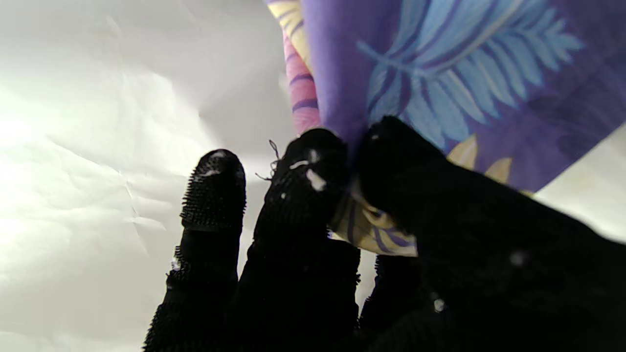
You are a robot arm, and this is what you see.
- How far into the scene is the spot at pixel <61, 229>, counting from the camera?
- 52.2 centimetres
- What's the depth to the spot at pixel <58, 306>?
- 56.8 centimetres
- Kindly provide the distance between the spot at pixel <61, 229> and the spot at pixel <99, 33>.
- 38.1 centimetres
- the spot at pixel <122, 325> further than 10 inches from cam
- Yes
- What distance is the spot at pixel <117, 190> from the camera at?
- 54.0 centimetres
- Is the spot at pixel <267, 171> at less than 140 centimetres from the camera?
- Yes
